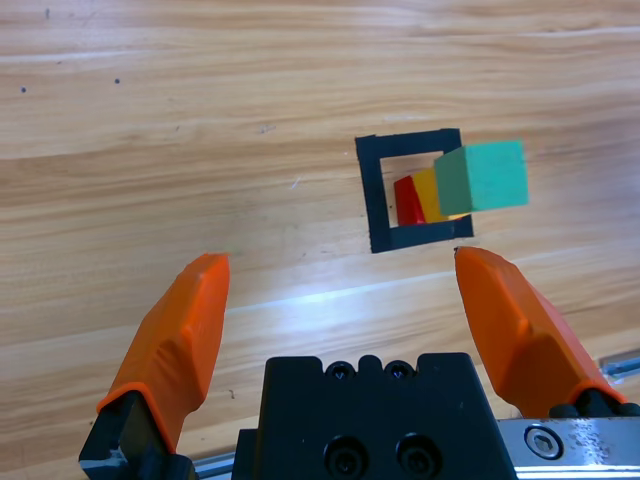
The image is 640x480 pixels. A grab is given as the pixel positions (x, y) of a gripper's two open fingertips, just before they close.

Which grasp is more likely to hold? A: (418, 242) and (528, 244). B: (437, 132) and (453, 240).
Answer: B

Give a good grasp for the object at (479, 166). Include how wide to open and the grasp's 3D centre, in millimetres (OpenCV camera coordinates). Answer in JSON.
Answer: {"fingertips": [[465, 134], [485, 232]], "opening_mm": 68, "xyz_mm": [107, -41, 268]}

